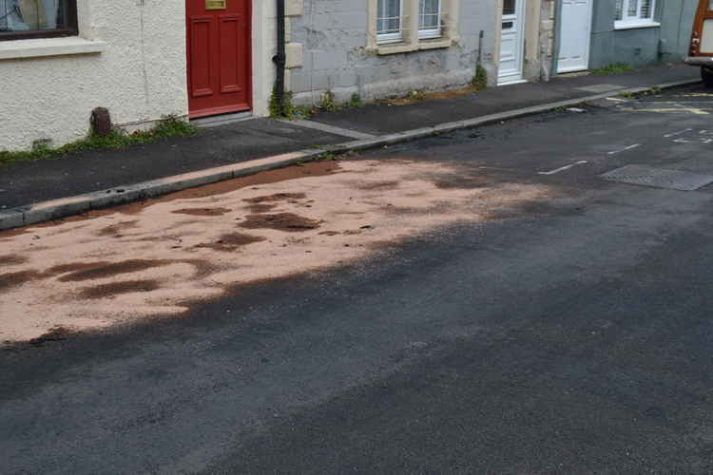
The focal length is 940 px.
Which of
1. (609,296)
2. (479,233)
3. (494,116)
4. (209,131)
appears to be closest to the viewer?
(609,296)

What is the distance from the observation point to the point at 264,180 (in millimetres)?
10492

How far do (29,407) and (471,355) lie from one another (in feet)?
8.27

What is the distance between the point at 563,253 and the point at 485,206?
1653 millimetres

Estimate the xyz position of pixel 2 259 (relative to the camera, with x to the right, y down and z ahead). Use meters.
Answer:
(-2.85, 0.18, 7.56)

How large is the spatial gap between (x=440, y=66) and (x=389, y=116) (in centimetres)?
262

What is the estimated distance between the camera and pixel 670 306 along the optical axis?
6.56 metres

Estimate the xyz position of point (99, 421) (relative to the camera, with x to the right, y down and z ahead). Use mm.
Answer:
(-1313, 939, 4801)

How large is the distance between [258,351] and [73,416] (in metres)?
1.26

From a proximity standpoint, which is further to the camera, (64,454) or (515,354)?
(515,354)

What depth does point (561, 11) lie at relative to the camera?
63.2 feet

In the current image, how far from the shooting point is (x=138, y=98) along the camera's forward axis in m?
11.8

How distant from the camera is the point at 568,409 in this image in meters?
4.97

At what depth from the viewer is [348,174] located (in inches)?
424

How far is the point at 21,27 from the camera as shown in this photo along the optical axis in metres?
10.8

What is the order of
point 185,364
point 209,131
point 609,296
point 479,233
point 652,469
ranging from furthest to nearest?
point 209,131
point 479,233
point 609,296
point 185,364
point 652,469

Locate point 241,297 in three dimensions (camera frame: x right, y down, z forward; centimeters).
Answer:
(-81, 43, 665)

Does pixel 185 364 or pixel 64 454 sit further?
pixel 185 364

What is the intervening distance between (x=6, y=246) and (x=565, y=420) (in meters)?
5.18

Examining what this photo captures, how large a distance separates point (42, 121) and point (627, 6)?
15434 millimetres

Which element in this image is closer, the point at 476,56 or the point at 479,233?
the point at 479,233

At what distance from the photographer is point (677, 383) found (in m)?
5.34

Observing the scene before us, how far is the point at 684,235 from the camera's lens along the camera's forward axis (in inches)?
326
